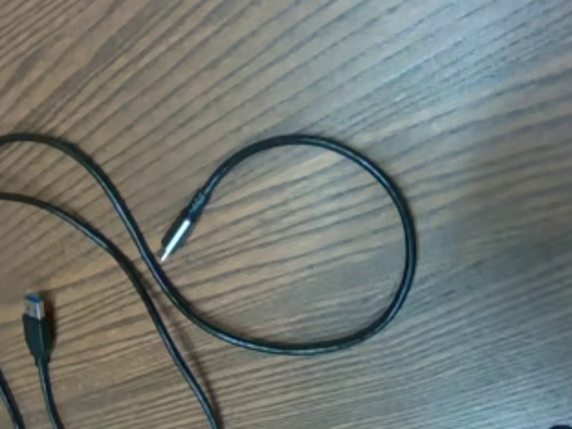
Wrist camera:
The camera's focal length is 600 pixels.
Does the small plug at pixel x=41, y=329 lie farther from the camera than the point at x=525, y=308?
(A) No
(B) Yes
B

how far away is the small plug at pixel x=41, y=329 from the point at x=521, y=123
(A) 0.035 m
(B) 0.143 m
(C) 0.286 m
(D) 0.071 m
C

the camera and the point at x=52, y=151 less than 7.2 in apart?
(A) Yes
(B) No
B

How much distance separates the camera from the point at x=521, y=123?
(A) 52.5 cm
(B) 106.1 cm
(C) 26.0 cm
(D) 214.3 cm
C

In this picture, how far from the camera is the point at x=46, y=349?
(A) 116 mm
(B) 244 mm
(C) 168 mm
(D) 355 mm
D

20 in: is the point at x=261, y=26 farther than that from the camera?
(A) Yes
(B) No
B

